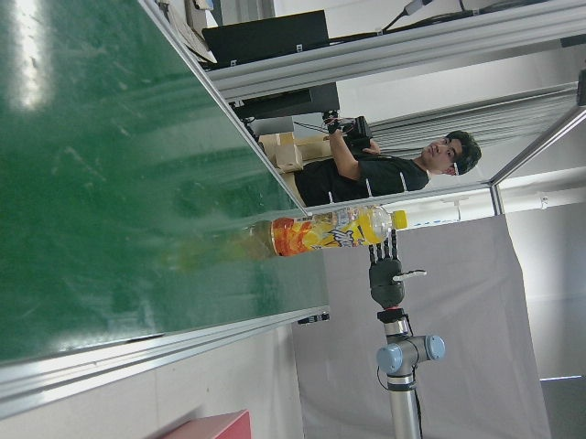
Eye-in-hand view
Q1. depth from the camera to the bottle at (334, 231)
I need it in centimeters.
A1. Looks like 68.8 cm.

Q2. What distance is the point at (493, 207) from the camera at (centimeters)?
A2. Its depth is about 170.3 cm.

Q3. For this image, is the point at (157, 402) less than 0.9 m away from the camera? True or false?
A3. true

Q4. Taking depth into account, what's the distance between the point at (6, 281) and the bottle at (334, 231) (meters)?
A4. approx 0.557 m

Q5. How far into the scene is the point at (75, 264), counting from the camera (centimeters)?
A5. Somewhere near 19.8 cm.

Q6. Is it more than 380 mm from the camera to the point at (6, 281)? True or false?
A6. false

